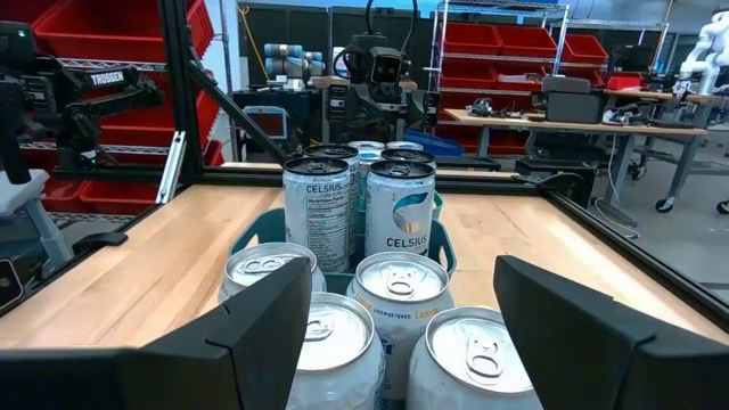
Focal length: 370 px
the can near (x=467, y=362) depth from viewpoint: 15 centimeters
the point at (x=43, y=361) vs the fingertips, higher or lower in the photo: lower
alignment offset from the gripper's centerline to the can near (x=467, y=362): right: 3 centimeters, down: 6 centimeters
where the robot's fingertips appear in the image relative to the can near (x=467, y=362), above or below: above
